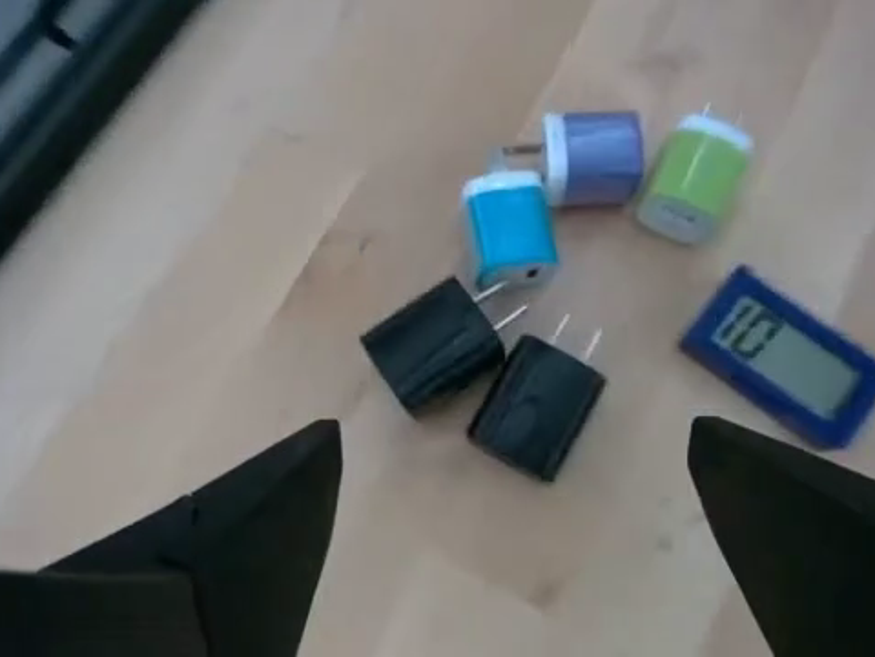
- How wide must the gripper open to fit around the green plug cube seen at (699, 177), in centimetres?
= 2.9
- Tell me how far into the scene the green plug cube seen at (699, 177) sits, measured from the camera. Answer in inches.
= 8.0
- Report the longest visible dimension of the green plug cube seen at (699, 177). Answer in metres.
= 0.044
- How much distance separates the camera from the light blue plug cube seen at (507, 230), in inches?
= 7.9
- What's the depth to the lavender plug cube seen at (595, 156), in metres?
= 0.207
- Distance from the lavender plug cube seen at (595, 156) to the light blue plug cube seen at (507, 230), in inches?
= 1.7
